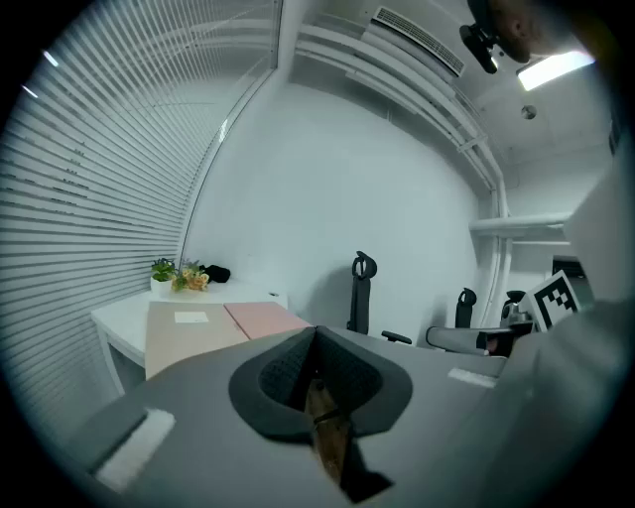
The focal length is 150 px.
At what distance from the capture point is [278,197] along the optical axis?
3.300ft

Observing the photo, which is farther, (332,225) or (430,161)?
(430,161)

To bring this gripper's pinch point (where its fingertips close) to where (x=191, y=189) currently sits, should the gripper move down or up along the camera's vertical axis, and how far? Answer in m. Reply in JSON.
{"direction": "up", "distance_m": 0.382}

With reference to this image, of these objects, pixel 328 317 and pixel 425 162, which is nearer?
pixel 328 317

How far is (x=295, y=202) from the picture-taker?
103.5cm

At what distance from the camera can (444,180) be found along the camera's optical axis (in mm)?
1440

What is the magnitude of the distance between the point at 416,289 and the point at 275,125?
1941 mm

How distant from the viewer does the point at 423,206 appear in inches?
52.16

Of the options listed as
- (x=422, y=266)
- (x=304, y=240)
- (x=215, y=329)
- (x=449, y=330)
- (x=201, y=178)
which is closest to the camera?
(x=449, y=330)

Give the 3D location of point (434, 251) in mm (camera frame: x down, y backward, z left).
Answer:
(-6, -1354, -1215)

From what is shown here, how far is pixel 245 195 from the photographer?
95.0cm

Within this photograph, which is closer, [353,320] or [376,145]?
[353,320]

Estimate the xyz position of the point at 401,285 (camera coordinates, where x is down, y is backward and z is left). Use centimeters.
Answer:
(30.4, -125.1, -75.2)

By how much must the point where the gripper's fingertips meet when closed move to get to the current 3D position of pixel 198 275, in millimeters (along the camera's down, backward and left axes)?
(57, -481, 573)

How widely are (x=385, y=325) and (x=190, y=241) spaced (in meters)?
1.61

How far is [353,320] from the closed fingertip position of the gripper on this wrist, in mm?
671

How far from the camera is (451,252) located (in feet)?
4.72

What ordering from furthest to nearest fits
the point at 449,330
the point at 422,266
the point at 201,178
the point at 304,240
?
the point at 422,266
the point at 304,240
the point at 201,178
the point at 449,330

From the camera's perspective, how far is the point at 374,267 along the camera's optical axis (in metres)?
1.05

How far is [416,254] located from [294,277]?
1.15 meters

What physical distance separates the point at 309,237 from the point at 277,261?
280 mm

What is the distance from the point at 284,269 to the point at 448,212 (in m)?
1.95

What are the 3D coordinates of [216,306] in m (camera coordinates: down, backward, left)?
(0.182, -0.431, 0.344)

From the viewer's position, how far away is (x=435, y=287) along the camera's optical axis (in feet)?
4.46

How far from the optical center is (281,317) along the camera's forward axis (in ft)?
1.65

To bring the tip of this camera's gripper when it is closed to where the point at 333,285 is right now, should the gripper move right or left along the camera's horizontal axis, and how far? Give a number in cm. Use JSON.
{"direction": "right", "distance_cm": 10.4}

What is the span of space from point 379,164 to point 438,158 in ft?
3.54
